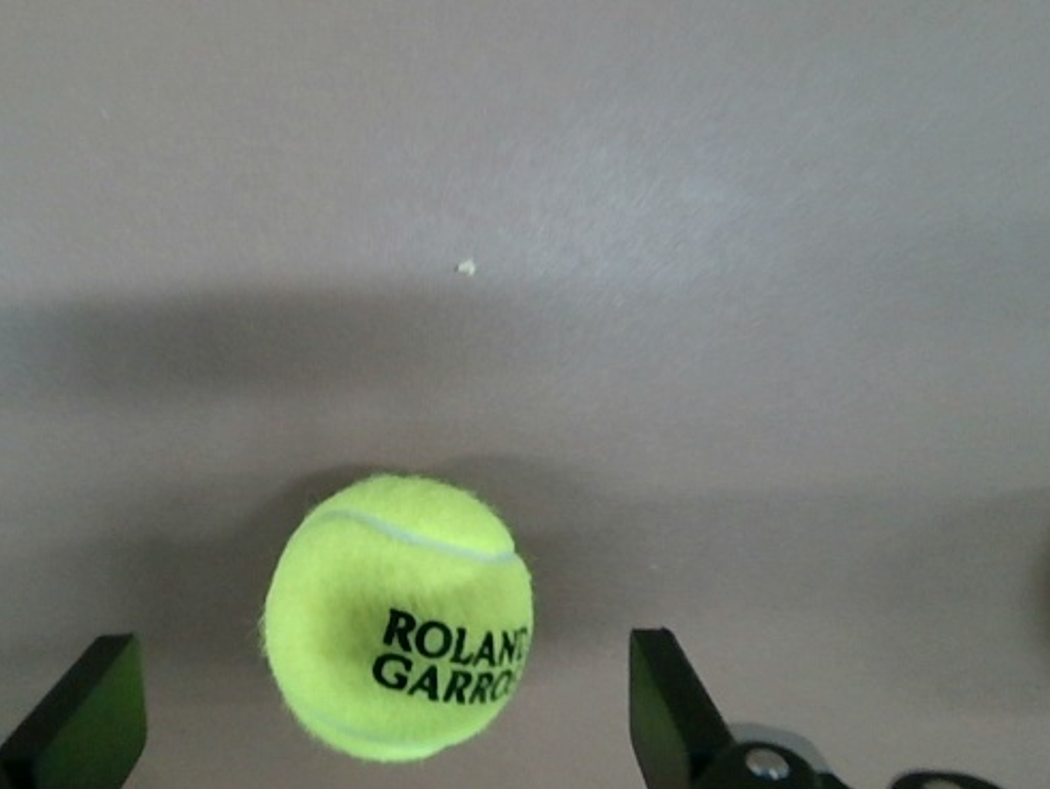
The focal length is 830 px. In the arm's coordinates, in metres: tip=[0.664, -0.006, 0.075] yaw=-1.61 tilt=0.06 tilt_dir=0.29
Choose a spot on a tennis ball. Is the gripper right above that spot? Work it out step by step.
Tennis ball: pixel (397, 624)
Spot straight below the gripper: (394, 613)
Offset right in the picture: about 0.001 m
Offset up in the picture: about -0.003 m
Picture right, in the arm's axes = (cos(yaw), sin(yaw)) = (cos(-1.61), sin(-1.61)) = (-0.039, -0.999)
Picture up, in the arm's axes = (-sin(yaw), cos(yaw)) = (0.999, -0.039)
Move = offset right * picture right + offset up * picture up = 0.001 * (-0.039, -0.999) + (-0.003) * (0.999, -0.039) = (-0.003, -0.001) m
New position = tip + move = (0.664, -0.006) + (-0.003, -0.001) = (0.661, -0.007) m
Length of the move = sqrt((-0.003)^2 + (-0.001)^2) = 0.003 m
Lined up (within 0.02 m)? 0.003 < 0.02, so yes
